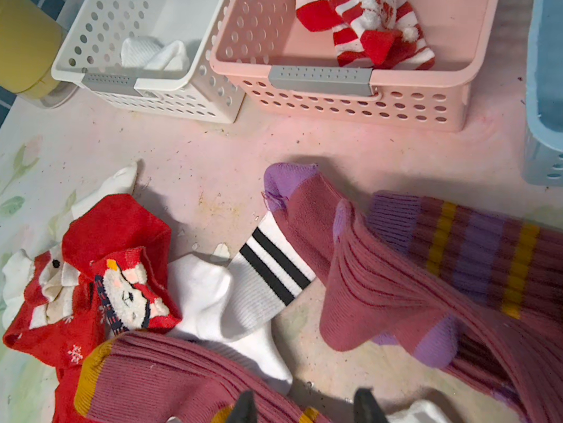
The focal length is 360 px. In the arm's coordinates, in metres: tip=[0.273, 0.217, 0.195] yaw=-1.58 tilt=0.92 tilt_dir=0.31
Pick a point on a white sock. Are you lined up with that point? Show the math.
White sock: at (200, 282)
Spot straight below the gripper: (395, 376)
Gap right in the picture ≈ -0.160 m
Gap up in the picture ≈ 0.068 m
Picture right, in the arm's axes = (cos(yaw), sin(yaw)) = (cos(-1.58), sin(-1.58)) = (-0.009, -1.000)
Picture up, in the arm's axes = (-sin(yaw), cos(yaw)) = (1.000, -0.009)
Move = gap right × picture right + gap up × picture up = -0.160 × (-0.009, -1.000) + 0.068 × (1.000, -0.009) = (0.069, 0.159) m
New position = tip + move = (0.273, 0.217) + (0.069, 0.159) = (0.342, 0.376) m
Length of the move = √(0.069² + 0.159²) = 0.173 m
Lined up (within 0.02 m)? 0.173 ≥ 0.02, so no
